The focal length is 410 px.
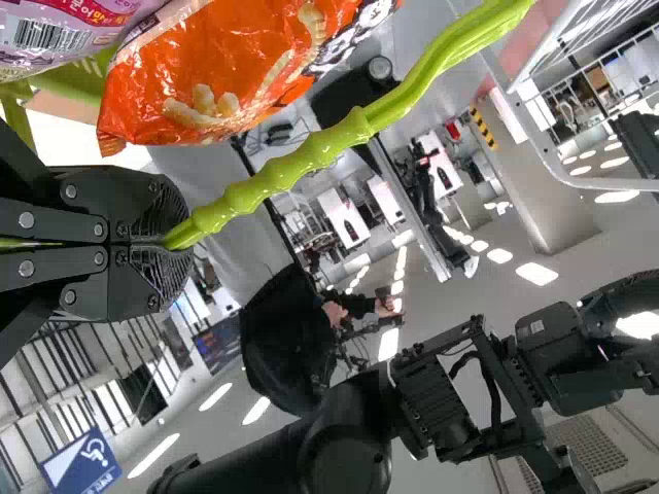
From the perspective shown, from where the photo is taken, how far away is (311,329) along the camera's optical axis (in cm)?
160.8

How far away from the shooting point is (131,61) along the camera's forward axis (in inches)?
8.50

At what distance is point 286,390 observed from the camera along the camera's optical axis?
1.637 metres

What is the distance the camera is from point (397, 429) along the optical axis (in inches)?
13.33

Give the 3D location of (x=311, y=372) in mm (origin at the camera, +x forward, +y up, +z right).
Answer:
(1612, -515, -69)

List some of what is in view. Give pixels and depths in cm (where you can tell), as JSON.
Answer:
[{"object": "orange bag", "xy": [221, 77], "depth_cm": 22.6}, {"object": "handle", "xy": [279, 170]}]

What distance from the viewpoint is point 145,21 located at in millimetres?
213

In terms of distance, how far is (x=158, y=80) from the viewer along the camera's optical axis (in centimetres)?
22.1

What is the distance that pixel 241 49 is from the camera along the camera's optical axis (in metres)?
0.219

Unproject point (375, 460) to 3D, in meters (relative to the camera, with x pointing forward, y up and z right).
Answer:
(0.312, -0.169, 0.036)

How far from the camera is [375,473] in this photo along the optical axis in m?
0.311
